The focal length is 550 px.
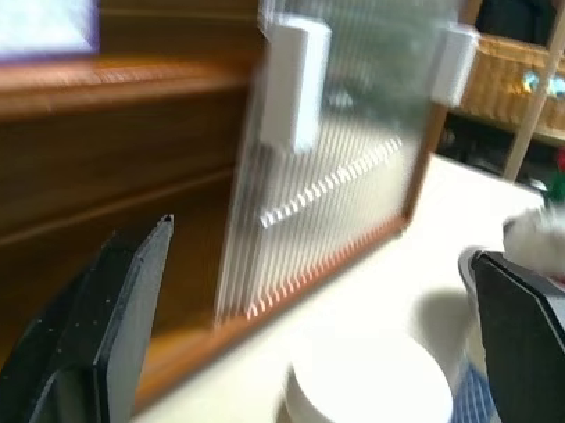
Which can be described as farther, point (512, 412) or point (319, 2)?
point (319, 2)

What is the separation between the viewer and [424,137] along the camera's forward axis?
48.4 cm

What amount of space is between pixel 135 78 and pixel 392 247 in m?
0.352

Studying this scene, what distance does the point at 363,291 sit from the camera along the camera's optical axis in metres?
0.447

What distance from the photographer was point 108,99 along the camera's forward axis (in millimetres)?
224

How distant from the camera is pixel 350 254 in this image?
0.462m

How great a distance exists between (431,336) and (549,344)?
33.7 cm

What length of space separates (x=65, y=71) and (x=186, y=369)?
0.597 ft

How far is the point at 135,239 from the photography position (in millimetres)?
96

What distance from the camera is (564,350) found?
0.260 feet

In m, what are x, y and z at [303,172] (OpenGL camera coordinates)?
(0.013, 0.024, -0.333)

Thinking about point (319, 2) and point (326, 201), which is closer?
point (319, 2)

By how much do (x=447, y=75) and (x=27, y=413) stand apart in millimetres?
433

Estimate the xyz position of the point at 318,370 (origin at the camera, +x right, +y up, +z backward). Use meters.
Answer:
(0.012, -0.055, -0.189)

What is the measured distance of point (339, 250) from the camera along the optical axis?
0.440 m

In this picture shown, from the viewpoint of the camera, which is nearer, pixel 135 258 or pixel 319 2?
pixel 135 258

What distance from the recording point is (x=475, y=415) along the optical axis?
0.275 m

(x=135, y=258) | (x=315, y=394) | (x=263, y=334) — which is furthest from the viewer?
(x=263, y=334)

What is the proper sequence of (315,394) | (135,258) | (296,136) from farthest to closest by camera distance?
1. (296,136)
2. (315,394)
3. (135,258)

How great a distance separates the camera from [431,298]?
454 mm

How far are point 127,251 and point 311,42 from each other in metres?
0.172

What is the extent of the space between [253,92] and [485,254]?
0.177 metres

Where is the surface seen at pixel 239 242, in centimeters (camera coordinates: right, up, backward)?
(-2.5, -1.8, -32.0)
